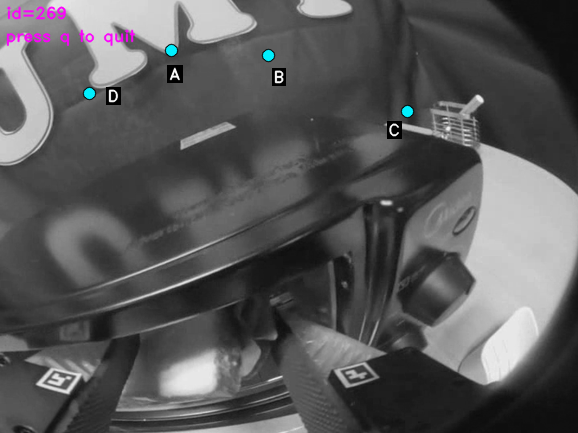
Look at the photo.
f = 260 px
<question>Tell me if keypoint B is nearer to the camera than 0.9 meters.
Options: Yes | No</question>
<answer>Yes</answer>
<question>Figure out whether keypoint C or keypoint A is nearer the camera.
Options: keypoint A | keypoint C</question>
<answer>keypoint A</answer>
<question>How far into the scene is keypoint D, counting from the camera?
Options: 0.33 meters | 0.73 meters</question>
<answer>0.33 meters</answer>
